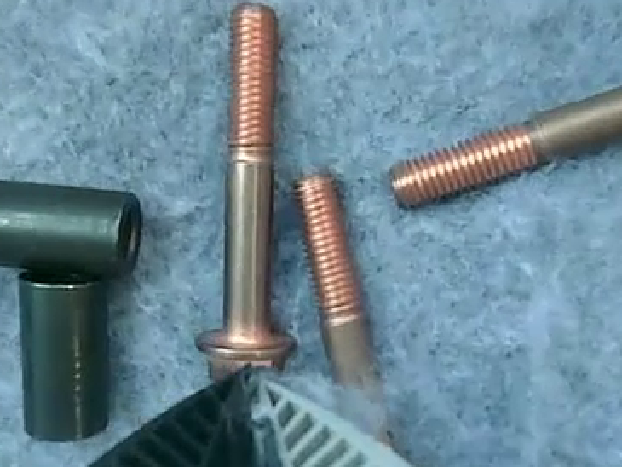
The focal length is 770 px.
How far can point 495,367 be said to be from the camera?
16.1 cm

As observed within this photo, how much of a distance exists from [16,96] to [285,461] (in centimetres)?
9.8

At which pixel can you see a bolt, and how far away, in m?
[247, 193], 0.152 m

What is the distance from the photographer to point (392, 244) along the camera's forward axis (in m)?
0.159

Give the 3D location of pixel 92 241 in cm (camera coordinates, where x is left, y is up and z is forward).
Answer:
(4.3, -0.1, 14.9)

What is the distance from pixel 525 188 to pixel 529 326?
28 millimetres

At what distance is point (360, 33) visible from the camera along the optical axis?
6.09 inches

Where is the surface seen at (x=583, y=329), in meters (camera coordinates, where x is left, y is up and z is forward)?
(-0.056, -0.020, 0.159)

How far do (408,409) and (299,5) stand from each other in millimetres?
86

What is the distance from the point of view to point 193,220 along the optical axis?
0.162m

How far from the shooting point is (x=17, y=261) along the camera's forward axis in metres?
0.152

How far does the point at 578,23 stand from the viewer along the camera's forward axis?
15.2 cm

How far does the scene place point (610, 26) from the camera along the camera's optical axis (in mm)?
151

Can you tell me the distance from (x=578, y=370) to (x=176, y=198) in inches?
3.58

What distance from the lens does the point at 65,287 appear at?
151 mm
